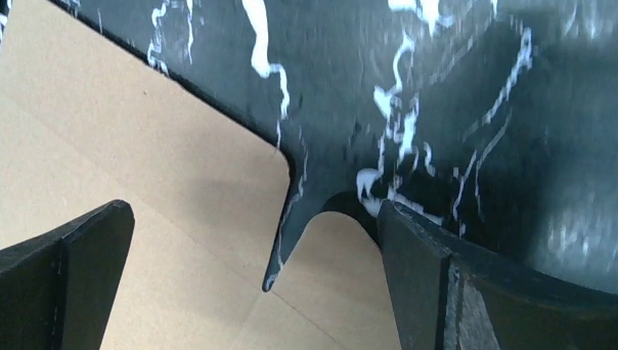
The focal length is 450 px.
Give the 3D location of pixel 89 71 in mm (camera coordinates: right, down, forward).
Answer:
(-99, -47, 190)

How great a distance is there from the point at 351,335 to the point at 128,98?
0.133m

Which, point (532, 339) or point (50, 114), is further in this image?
point (50, 114)

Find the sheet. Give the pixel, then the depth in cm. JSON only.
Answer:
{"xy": [96, 143], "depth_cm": 19.8}

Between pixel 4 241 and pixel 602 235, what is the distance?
281 mm

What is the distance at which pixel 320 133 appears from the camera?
0.158 meters

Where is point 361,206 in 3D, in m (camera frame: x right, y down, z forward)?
(0.018, 0.011, 0.159)

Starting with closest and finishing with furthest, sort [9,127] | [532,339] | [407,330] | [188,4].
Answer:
[532,339] < [407,330] < [188,4] < [9,127]

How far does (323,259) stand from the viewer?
0.553 feet

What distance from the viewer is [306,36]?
151 millimetres

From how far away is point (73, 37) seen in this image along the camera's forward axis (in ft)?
0.621

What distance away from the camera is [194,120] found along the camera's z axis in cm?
17.6

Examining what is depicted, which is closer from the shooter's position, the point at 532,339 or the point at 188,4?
the point at 532,339

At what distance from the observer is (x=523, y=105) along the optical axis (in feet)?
0.437

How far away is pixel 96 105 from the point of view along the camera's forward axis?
0.634 ft

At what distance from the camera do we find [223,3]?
0.160 m

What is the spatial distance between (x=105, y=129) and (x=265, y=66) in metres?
0.086

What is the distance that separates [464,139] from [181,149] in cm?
10.9
